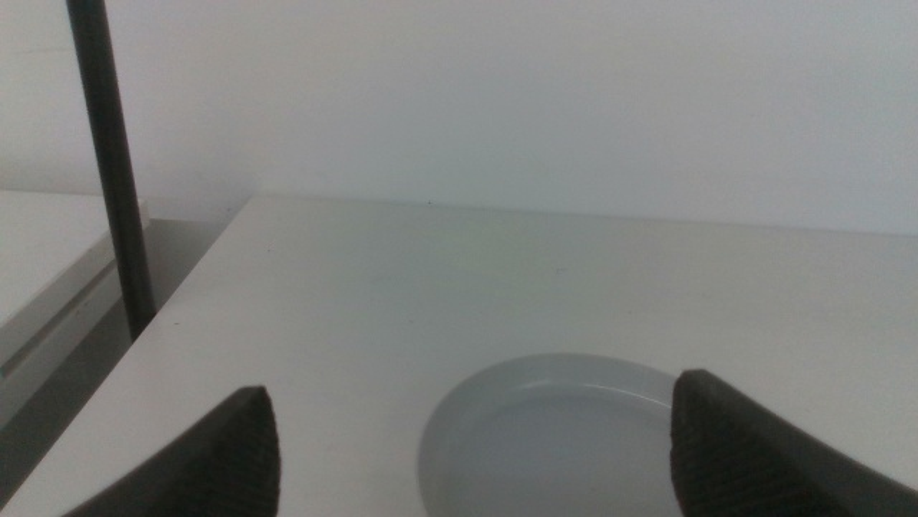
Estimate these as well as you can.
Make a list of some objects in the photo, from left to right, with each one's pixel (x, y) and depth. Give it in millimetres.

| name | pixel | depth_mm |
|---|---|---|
| black pole | [118, 138] | 395 |
| gray plate | [554, 435] | 359 |

